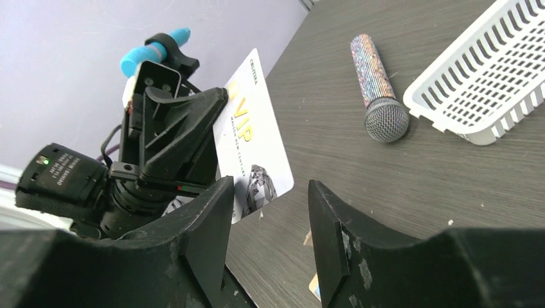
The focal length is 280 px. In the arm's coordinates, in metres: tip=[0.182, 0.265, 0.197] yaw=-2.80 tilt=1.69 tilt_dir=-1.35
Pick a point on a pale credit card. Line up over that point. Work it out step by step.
Pale credit card: pixel (252, 158)
Where the gripper would land: (268, 186)
Error right in the picture ≈ 0.007 m (measured in the arm's xy plane; from this camera angle, the point appears left of the landing spot)
Error up in the picture ≈ 0.003 m
Picture right, in the arm's axes = (cos(yaw), sin(yaw)) = (cos(-2.80), sin(-2.80)) = (-0.942, -0.335)
Picture up, in the arm's axes = (-sin(yaw), cos(yaw)) = (0.335, -0.942)
Move = error right × picture right + error up × picture up = 0.007 × (-0.942, -0.335) + 0.003 × (0.335, -0.942) = (-0.006, -0.005) m
New position = tip + move = (0.182, 0.265) + (-0.006, -0.005) = (0.176, 0.260) m
Length of the move = √((-0.006)² + (-0.005)²) = 0.008 m
Already lined up (within 0.02 m)? 0.008 < 0.02, so yes
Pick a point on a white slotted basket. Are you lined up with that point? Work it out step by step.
White slotted basket: pixel (477, 90)
Where the gripper would land: (268, 186)
Error right in the picture ≈ 0.137 m
Error up in the picture ≈ 0.167 m
Picture right, in the arm's axes = (cos(yaw), sin(yaw)) = (cos(-2.80), sin(-2.80)) = (-0.942, -0.335)
Picture up, in the arm's axes = (-sin(yaw), cos(yaw)) = (0.335, -0.942)
Move = error right × picture right + error up × picture up = 0.137 × (-0.942, -0.335) + 0.167 × (0.335, -0.942) = (-0.073, -0.203) m
New position = tip + move = (0.182, 0.265) + (-0.073, -0.203) = (0.109, 0.062) m
Length of the move = √((-0.073)² + (-0.203)²) = 0.216 m
Lined up (within 0.02 m)? 0.216 ≥ 0.02, so no
